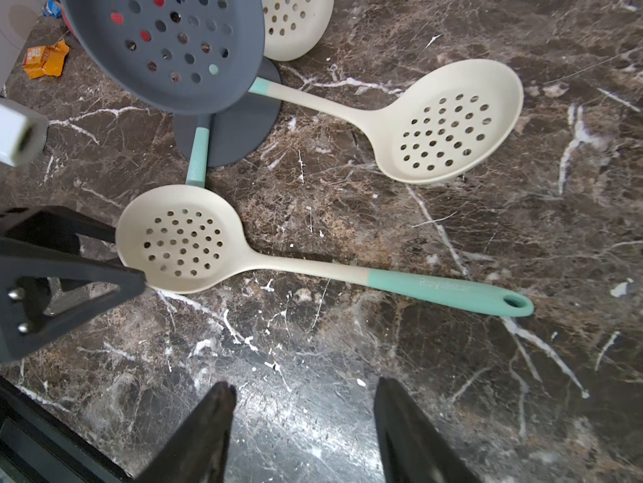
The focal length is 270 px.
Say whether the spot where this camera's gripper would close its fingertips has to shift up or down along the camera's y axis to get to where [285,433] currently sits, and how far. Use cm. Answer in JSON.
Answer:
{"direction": "down", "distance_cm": 9.2}

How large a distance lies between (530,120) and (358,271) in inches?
6.99

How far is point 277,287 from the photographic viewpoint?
0.794 feet

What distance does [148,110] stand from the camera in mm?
336

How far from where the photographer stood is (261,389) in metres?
0.225

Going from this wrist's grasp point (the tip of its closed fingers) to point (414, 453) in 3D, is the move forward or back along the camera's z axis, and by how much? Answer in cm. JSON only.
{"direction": "back", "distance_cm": 2.8}

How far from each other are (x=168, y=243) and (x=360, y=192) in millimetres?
177

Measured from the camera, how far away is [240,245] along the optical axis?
0.247 meters

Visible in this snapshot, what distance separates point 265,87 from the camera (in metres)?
0.265

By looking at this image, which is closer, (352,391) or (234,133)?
(352,391)

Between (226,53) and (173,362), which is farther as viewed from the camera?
(173,362)

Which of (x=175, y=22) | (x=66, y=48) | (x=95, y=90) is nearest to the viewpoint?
(x=175, y=22)

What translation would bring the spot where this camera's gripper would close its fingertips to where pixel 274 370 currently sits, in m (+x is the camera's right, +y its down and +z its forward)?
(-0.035, 0.052, 0.131)

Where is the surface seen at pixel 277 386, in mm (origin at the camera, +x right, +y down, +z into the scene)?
(-37, 112, 223)

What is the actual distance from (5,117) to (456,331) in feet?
1.021

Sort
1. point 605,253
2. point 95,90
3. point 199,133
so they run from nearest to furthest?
point 605,253, point 199,133, point 95,90

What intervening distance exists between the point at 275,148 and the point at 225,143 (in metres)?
0.059

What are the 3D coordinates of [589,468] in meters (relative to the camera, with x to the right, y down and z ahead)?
(0.159, 0.127, 0.172)

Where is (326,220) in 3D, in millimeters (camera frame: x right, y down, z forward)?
(4, -18, 246)

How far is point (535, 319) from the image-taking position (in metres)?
0.195

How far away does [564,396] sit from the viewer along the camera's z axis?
0.182m

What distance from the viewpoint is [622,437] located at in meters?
0.173

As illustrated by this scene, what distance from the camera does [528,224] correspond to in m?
0.209

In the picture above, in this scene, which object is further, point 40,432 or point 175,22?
point 40,432

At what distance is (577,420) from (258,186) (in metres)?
0.287

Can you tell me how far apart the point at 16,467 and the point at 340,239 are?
40.2 cm

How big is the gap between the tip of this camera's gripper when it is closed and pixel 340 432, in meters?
0.140
